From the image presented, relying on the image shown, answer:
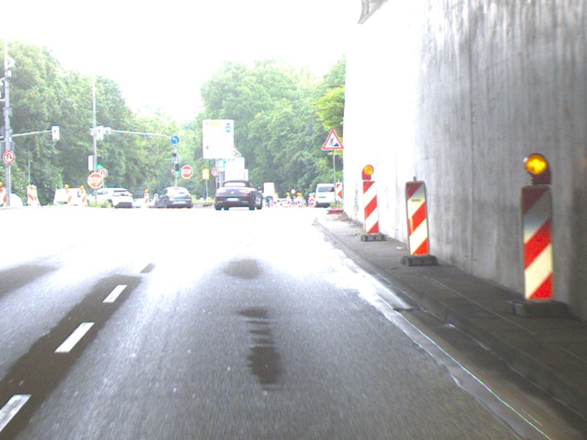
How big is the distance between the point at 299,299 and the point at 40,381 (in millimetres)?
8076

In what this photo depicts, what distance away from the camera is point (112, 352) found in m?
15.4

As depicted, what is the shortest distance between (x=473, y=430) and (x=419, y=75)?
24.5m

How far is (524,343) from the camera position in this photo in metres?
14.9

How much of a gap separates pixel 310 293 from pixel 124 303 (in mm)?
2511

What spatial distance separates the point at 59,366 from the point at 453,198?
15.6 m

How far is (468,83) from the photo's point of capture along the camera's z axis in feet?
88.2

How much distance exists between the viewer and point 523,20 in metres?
21.1

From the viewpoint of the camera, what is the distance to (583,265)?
1751 centimetres

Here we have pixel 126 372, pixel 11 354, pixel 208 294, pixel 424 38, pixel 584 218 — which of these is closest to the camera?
pixel 126 372

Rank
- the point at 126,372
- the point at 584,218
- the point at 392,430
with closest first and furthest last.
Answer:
1. the point at 392,430
2. the point at 126,372
3. the point at 584,218

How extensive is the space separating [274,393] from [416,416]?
4.84 feet

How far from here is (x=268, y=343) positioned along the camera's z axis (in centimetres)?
1618

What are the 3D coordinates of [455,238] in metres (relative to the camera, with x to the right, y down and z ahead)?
(2.43, 0.27, 29.19)

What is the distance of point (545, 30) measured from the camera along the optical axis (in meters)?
19.5

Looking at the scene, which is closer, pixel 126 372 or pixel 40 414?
pixel 40 414

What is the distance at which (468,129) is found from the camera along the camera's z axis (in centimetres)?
2712

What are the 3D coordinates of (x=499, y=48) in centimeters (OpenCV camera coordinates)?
(246, -204, 2314)

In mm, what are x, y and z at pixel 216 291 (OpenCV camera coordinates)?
(-917, 843, 23063)

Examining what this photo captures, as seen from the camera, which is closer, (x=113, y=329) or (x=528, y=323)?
(x=528, y=323)

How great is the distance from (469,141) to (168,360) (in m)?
12.8

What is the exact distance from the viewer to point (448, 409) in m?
11.9

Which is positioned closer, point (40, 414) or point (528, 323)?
point (40, 414)
